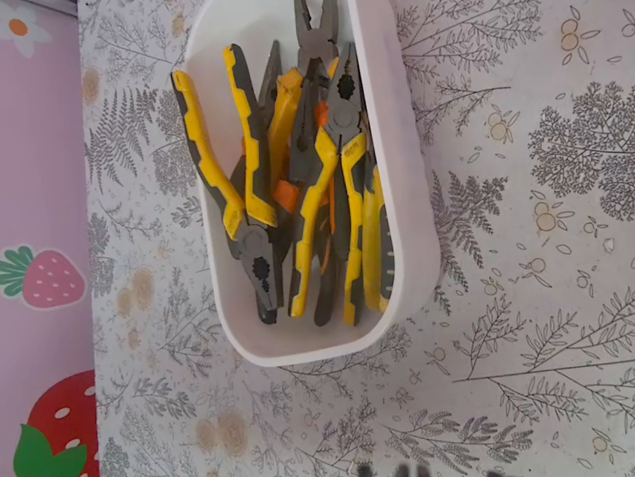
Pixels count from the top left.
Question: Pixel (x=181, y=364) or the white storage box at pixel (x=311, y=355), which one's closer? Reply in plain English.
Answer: The white storage box at pixel (x=311, y=355) is in front.

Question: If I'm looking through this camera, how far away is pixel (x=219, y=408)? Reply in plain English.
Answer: That's 48.9 cm.

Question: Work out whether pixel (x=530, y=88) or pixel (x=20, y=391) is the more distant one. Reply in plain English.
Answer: The more distant is pixel (x=20, y=391).

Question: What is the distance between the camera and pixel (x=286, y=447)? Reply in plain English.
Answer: Its depth is about 42.7 cm.

